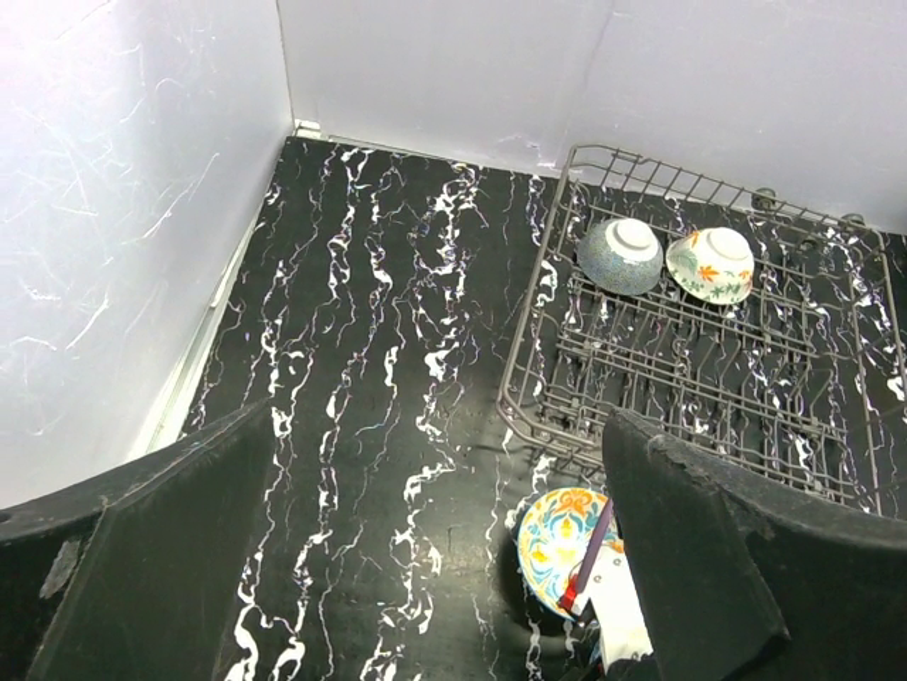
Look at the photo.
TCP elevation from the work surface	433 mm
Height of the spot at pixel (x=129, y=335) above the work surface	82 mm
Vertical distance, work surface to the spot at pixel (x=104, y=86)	278 mm
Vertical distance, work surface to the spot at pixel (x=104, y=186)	219 mm
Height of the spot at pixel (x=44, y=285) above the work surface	211 mm
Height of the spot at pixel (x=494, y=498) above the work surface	0 mm
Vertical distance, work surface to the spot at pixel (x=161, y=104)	223 mm
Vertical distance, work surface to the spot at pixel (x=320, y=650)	0 mm
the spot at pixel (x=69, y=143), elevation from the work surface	271 mm
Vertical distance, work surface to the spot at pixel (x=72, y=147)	267 mm
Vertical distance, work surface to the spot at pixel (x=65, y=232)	224 mm
